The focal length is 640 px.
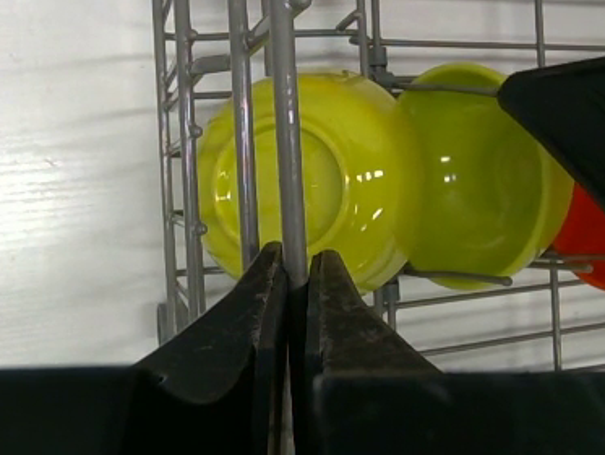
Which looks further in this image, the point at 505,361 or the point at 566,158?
the point at 505,361

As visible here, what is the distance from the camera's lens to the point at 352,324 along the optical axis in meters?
0.097

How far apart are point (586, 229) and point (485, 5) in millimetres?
149

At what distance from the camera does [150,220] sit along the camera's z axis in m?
0.340

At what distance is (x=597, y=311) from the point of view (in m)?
0.408

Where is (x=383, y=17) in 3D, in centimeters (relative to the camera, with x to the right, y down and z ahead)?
(4.7, -12.2, 36.1)

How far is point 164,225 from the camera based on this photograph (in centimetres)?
33.9

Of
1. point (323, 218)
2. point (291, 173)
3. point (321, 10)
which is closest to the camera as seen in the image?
point (291, 173)

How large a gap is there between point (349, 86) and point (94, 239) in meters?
0.158

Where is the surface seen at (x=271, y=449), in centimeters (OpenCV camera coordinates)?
(-0.4, 3.1, 9.1)

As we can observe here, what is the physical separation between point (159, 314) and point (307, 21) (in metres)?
0.177

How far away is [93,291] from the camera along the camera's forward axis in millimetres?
333

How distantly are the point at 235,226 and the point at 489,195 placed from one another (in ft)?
0.413

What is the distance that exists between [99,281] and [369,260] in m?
0.151

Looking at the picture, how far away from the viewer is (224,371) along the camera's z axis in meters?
0.080

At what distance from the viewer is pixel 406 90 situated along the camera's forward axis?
325mm

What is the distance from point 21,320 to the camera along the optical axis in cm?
32.4

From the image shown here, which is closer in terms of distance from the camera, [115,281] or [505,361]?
[115,281]

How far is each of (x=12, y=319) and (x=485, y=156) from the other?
246 millimetres

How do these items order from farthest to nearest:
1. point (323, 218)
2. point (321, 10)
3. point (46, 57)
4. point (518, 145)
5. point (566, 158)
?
1. point (321, 10)
2. point (46, 57)
3. point (518, 145)
4. point (323, 218)
5. point (566, 158)

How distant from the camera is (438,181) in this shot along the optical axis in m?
0.319

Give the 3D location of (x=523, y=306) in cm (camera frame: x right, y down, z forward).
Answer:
(13.8, 4.9, 39.4)

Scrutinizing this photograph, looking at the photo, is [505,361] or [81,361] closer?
[81,361]
